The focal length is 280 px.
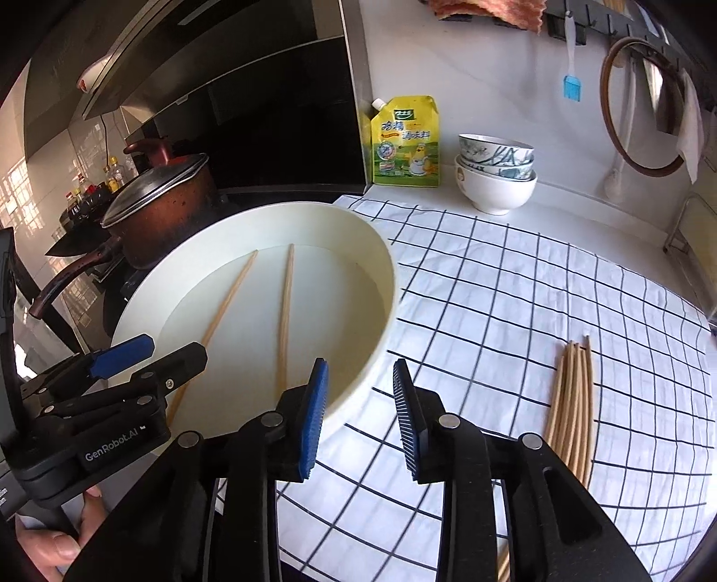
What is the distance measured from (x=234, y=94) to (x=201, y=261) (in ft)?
1.26

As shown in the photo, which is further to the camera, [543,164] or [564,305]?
[543,164]

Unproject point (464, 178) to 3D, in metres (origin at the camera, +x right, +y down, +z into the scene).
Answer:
(0.152, -0.184, 0.351)

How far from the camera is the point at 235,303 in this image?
0.913 feet

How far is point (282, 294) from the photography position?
10.90 inches

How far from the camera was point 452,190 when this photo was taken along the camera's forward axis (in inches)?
17.70

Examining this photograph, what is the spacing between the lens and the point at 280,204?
0.984 ft

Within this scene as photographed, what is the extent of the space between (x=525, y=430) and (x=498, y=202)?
12.31 inches

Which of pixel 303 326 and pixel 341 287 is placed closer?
pixel 303 326

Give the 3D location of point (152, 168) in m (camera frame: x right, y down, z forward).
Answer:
(-0.332, -0.219, 0.307)

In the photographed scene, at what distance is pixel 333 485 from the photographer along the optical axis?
172 mm

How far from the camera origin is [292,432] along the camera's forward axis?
7.4cm

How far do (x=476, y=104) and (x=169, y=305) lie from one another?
0.55m

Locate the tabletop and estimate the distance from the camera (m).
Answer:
(578, 210), 0.372 m

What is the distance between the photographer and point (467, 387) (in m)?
0.21

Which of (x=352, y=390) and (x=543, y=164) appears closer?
(x=352, y=390)

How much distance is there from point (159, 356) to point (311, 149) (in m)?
0.42

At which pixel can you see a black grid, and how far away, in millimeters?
[516,286], 279 millimeters

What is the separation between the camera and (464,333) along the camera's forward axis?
24.9 centimetres

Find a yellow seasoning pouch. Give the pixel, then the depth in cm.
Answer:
(405,143), 43.0 cm
